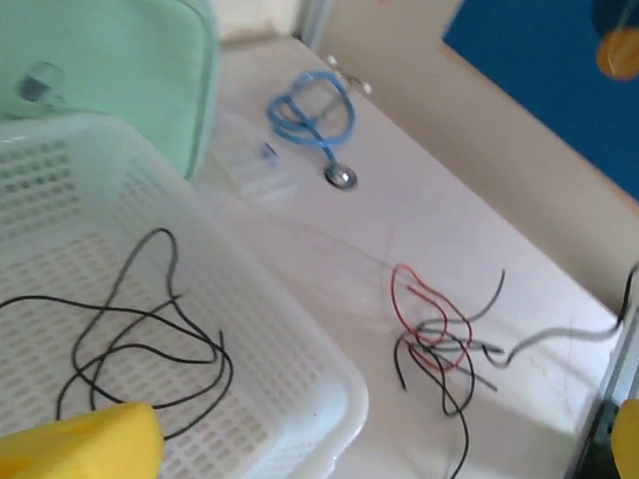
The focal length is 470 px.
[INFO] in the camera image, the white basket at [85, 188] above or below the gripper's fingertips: above
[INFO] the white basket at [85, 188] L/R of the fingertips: left
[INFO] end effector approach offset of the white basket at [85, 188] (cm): 33
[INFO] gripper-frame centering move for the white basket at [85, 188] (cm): left by 27, then down by 5
